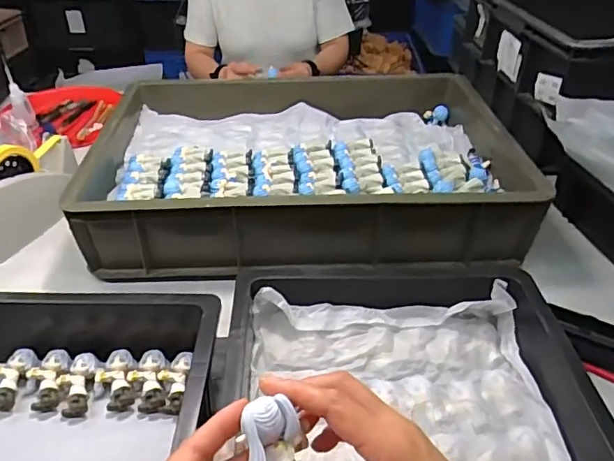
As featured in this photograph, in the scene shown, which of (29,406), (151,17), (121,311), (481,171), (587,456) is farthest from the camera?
(151,17)

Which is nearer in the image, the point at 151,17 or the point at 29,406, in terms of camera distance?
the point at 29,406

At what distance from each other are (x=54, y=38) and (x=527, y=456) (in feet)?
7.254

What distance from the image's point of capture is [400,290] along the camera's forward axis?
551 millimetres

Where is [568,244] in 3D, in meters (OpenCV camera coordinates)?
(0.340, 0.018, 0.692)

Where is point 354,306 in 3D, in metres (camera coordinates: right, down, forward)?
(0.049, 0.080, 0.550)

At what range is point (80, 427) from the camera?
1.564 feet

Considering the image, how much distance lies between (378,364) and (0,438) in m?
0.358

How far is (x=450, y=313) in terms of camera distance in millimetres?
547

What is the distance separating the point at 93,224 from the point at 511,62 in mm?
658

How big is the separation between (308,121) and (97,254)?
0.407 meters

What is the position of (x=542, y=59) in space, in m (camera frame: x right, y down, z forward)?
(0.318, -0.231, 0.718)

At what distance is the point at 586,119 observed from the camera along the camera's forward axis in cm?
63.7

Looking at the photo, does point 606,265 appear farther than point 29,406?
Yes

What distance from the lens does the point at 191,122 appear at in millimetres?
851

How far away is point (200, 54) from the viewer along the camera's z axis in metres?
1.229

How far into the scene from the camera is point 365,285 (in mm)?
548

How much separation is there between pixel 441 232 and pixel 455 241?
2.5cm

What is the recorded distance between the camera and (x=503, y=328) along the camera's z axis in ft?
1.786

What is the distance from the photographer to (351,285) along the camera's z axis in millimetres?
546

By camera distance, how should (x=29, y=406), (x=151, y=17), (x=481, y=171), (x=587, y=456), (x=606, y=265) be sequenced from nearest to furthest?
(x=587, y=456) < (x=29, y=406) < (x=606, y=265) < (x=481, y=171) < (x=151, y=17)

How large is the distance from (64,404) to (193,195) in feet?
0.963

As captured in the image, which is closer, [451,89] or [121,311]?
[121,311]
